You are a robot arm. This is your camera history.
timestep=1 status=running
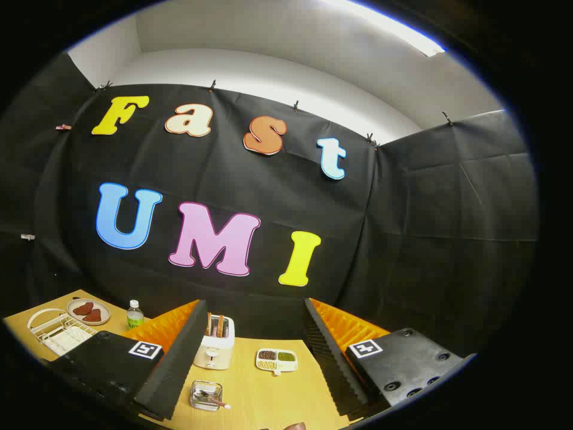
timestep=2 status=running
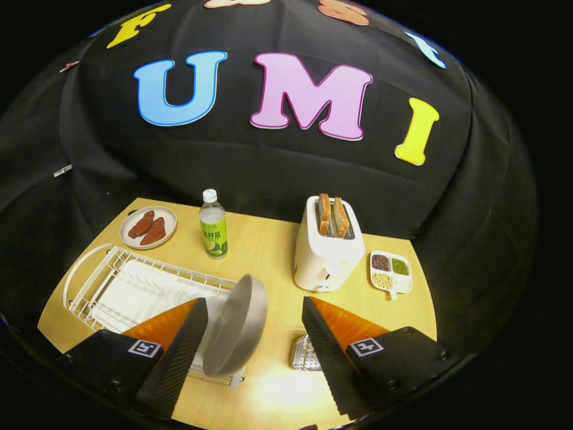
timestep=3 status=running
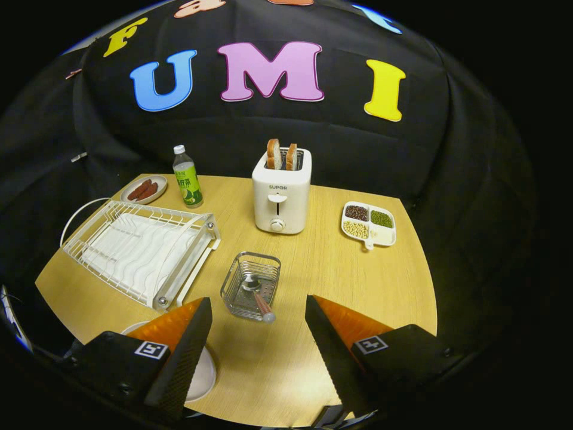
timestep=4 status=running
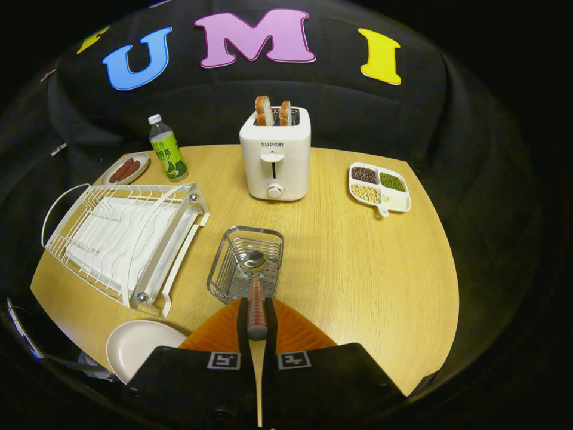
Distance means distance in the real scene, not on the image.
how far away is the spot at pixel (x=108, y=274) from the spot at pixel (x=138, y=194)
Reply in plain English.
Roughly 252mm in a straight line.
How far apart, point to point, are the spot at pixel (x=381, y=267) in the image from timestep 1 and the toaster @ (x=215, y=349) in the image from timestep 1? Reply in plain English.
Looks like 843mm.
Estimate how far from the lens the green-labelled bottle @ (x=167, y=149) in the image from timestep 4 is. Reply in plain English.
That's 361mm.
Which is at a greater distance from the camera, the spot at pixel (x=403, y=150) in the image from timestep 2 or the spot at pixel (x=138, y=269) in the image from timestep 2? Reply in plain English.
I'd go with the spot at pixel (x=403, y=150) in the image from timestep 2.
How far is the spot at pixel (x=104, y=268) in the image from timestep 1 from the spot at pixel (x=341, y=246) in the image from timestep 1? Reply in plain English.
It's about 1148mm.
